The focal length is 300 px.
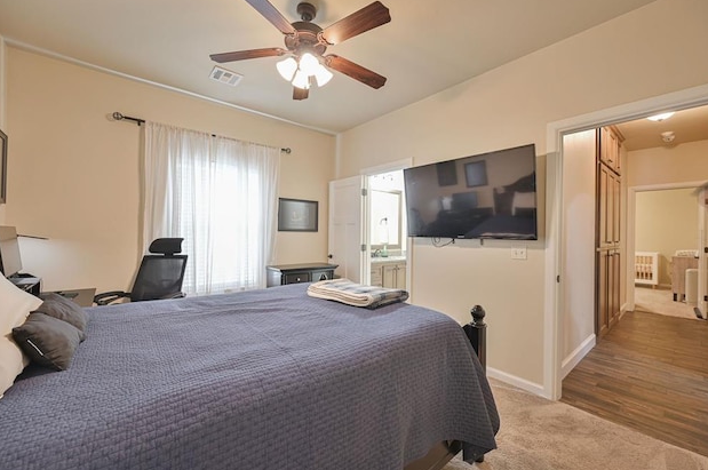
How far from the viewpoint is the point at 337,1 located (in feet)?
6.43

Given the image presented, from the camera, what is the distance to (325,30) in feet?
5.85

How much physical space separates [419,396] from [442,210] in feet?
6.77

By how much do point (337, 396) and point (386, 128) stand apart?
3.46 m

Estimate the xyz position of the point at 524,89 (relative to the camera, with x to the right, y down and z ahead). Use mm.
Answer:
(1453, -1237, 2594)

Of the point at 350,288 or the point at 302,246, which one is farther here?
the point at 302,246

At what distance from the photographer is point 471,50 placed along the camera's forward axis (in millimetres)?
2494

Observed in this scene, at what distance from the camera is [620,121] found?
7.02 feet

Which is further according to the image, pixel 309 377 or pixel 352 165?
pixel 352 165

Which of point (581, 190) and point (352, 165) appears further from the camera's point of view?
point (352, 165)

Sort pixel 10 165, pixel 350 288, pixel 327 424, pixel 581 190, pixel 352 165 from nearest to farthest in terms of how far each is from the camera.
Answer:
1. pixel 327 424
2. pixel 350 288
3. pixel 10 165
4. pixel 581 190
5. pixel 352 165

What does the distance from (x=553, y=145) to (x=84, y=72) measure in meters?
4.18

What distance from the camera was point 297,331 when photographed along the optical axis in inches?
55.0

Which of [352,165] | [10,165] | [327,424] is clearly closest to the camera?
[327,424]

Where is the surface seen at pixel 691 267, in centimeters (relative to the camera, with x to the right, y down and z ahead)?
(626, 60, 565)

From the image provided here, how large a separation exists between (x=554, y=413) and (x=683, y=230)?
270 inches

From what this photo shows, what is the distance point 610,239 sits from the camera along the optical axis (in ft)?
13.5

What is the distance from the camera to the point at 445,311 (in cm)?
315

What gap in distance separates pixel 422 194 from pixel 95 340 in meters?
2.81

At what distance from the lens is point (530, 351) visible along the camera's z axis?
101 inches

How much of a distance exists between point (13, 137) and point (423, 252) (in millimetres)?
3850

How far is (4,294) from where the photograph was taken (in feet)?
3.52

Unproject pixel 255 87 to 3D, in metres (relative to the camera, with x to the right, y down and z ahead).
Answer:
(-1.02, -1.54, 3.18)
